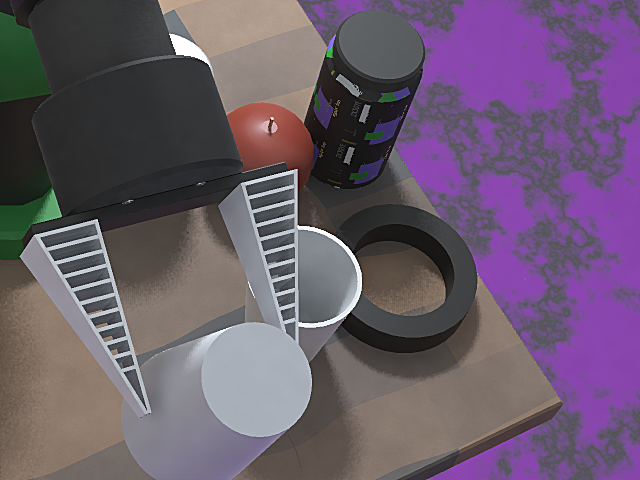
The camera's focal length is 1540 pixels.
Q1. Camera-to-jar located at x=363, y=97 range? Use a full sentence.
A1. The distance from the camera to the jar located at x=363, y=97 is 105.8 centimeters.

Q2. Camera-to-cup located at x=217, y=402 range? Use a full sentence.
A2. The distance from the camera to the cup located at x=217, y=402 is 61.2 centimeters.

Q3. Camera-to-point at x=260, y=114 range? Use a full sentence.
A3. The distance from the camera to the point at x=260, y=114 is 109.3 centimeters.

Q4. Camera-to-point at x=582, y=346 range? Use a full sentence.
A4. The distance from the camera to the point at x=582, y=346 is 198.4 centimeters.

